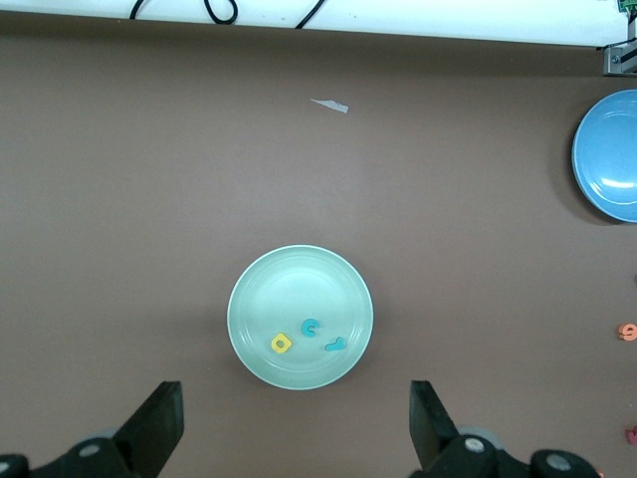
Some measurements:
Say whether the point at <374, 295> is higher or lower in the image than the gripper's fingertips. The point at <374, 295> is higher in the image.
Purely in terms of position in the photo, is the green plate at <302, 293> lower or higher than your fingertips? In the photo, the green plate at <302, 293> appears higher than the fingertips.
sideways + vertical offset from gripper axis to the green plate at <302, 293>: You'd move 18 mm to the left and 41 mm down.
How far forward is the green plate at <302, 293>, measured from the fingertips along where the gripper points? Looks like 379 mm.
